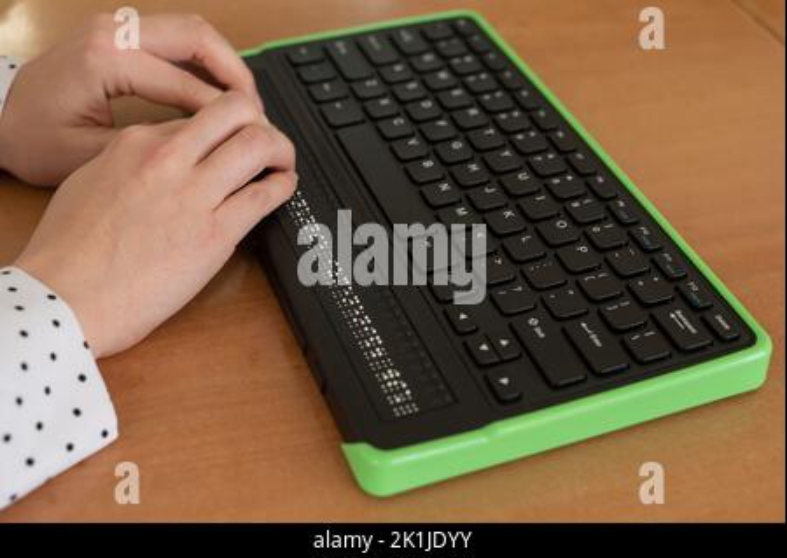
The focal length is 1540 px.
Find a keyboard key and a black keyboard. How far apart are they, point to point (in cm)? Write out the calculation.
Keyboard key: at (383, 175), depth ≈ 71.0 cm
Black keyboard: at (530, 210), depth ≈ 68.5 cm
Offset in the image plane ≈ 6.8 cm
Depth offset = 71.0 - 68.5 = 2.5 cm
Total distance = √(offset in the image plane² + depth offset²) = √(6.8² + 2.5²) = 7.2 cm
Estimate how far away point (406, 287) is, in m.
0.655
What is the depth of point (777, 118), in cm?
77.5
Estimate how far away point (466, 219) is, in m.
0.684
